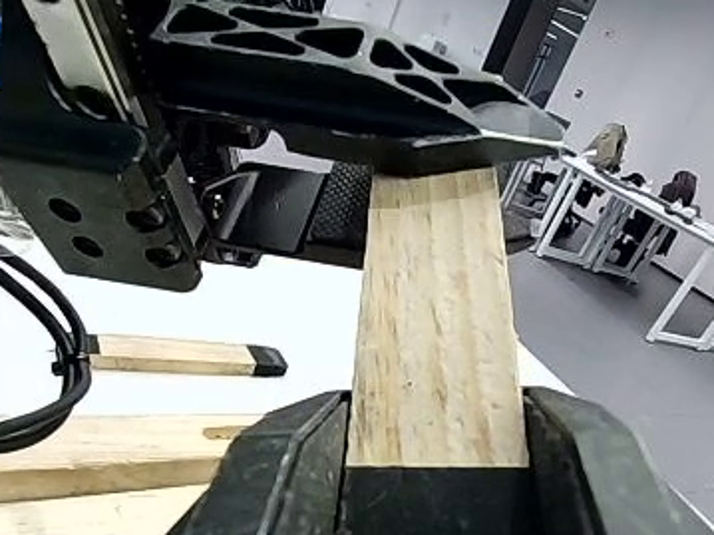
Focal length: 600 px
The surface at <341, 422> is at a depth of 8.7 cm.
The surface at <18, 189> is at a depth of 14.5 cm.
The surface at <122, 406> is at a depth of 35.0 cm.
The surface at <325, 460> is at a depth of 7.6 cm.
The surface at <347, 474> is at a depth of 8.4 cm.
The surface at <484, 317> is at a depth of 10.4 cm.
